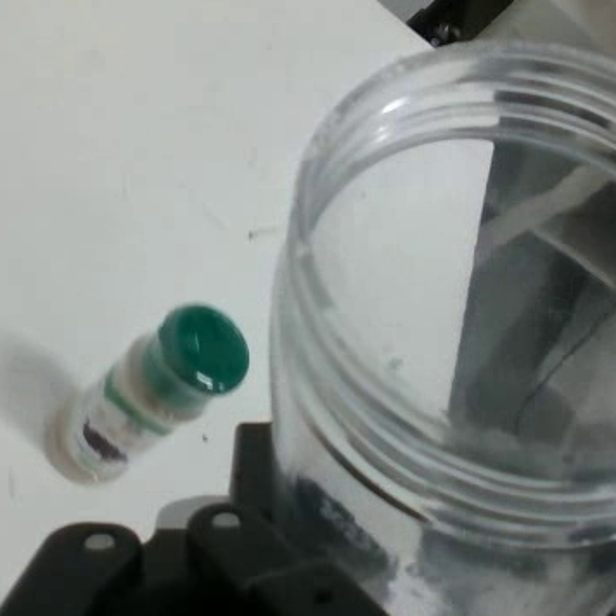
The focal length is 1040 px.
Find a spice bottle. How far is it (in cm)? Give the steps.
Location: (191, 362)
Opposite edges: (120, 360), (175, 427)
Apparent span = √((175 - 120)² + (427 - 360)²) = 87 px
Real span ≈ 3.3 cm
Distance from the camera = focal length · real span / apparent span = 1040 · 3.3 / 87 = 39.4 cm
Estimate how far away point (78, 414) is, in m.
0.428
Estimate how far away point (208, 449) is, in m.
0.493
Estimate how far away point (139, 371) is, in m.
0.391
